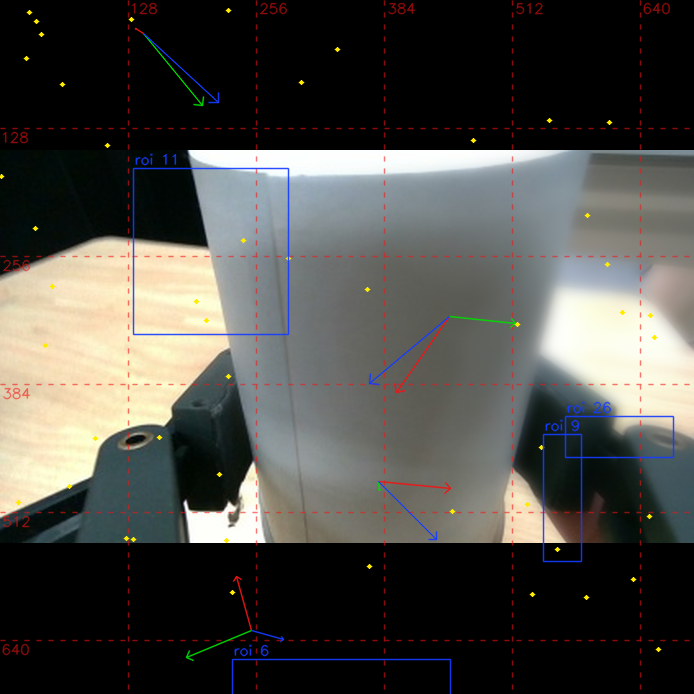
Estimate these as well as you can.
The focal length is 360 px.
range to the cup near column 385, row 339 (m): 0.047
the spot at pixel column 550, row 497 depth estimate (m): 0.074
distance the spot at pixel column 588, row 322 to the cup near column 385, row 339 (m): 0.409
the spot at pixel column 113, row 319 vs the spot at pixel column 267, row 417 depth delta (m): 0.322
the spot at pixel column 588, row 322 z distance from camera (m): 0.370
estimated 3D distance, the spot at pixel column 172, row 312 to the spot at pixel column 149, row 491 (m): 0.382
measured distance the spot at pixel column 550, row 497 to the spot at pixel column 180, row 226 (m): 1.576
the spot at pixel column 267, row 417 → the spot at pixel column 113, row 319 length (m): 0.403
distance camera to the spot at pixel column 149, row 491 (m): 0.053
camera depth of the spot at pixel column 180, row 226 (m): 1.395
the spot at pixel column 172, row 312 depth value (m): 0.394
